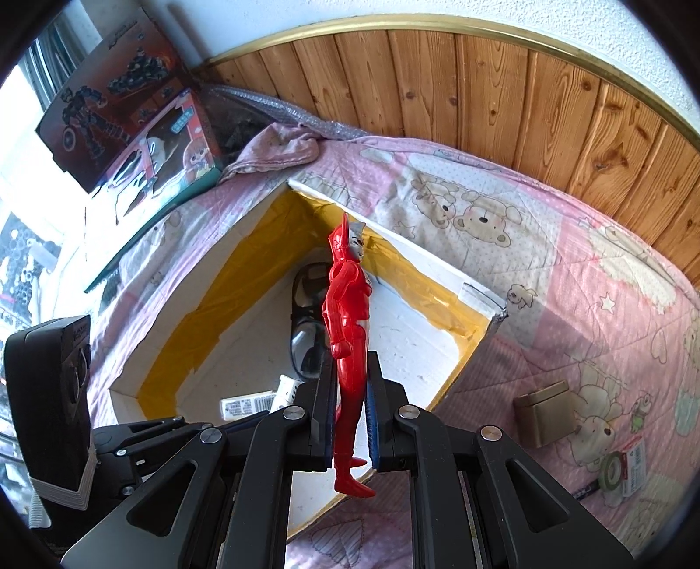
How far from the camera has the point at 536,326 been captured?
0.24m

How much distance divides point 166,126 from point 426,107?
21.48 inches

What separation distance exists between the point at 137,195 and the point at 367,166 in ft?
1.64

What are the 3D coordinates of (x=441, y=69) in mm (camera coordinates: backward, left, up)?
(-250, -125, 289)

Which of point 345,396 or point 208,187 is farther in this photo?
point 208,187

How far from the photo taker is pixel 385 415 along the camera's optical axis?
8.0 cm

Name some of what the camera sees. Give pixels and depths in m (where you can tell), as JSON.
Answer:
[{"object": "white container", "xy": [437, 258]}, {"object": "crumpled pink cloth", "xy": [279, 151], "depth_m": 0.440}, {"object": "small gold box", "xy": [544, 411], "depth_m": 0.169}, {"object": "pink quilt", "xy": [568, 262], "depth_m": 0.258}]

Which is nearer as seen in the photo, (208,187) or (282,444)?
(282,444)

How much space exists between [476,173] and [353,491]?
397 mm

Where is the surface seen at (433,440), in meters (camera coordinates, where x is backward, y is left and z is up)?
(-0.066, -0.025, -0.043)

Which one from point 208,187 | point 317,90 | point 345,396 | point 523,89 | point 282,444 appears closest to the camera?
point 282,444

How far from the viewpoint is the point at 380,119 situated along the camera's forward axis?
1.285 ft

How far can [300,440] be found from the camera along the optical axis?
0.07 m

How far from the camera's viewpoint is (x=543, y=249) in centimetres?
27.4

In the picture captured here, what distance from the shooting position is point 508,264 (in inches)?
11.06

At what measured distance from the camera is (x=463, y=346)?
0.24 metres

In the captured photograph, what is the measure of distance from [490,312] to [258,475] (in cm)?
16.2

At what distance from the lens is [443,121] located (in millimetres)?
328
